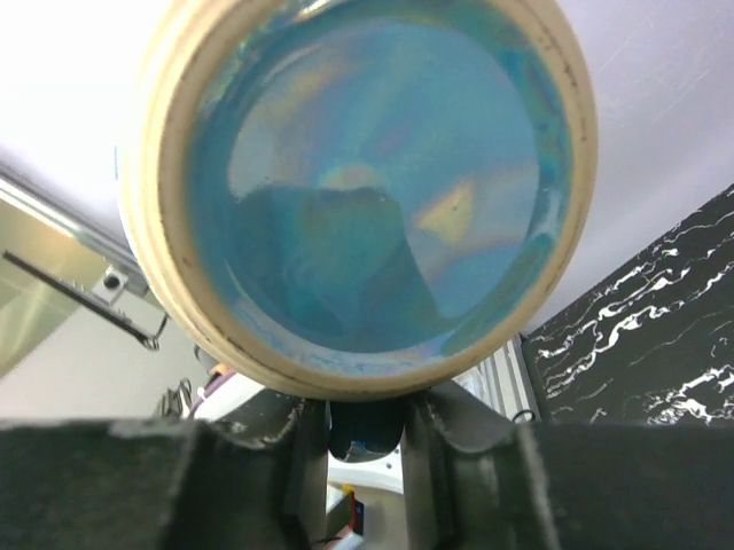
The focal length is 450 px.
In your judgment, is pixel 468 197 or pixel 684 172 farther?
pixel 684 172

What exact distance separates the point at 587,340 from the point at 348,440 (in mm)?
571

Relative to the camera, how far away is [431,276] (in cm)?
9.4

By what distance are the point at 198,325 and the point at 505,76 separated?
2.85 inches

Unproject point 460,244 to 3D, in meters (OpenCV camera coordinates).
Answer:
(0.019, -0.007, 0.094)

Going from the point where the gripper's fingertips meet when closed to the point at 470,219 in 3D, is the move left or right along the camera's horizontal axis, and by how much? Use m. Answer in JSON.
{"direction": "right", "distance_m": 0.022}

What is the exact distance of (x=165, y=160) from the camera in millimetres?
71

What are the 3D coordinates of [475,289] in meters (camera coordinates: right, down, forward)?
(0.022, 0.002, 0.097)

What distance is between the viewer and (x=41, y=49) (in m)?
0.569

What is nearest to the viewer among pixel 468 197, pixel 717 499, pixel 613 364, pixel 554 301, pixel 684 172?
pixel 717 499

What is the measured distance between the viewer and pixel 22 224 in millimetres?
1078

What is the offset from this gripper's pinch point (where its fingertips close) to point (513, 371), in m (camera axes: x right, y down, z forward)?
(0.218, 0.121, 0.537)

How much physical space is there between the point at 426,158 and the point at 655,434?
0.206 feet

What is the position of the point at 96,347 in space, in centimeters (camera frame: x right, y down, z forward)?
(-133.0, 32.8, 215.5)

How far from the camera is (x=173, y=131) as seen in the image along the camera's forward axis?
0.070m

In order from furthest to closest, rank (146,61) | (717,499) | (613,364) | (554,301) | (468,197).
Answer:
(554,301), (613,364), (468,197), (146,61), (717,499)

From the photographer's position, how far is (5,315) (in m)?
2.285

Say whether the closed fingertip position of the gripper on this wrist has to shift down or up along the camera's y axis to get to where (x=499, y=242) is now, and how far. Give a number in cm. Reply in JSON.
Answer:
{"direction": "up", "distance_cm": 2.7}

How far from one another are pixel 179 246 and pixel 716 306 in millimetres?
569

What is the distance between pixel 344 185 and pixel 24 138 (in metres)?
0.768

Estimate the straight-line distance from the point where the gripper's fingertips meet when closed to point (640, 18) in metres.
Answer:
0.558

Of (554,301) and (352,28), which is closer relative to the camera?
(352,28)

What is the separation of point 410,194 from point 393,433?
0.198 ft

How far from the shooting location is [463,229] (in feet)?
0.304

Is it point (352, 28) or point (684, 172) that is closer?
point (352, 28)

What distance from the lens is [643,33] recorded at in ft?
1.660

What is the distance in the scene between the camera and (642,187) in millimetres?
602
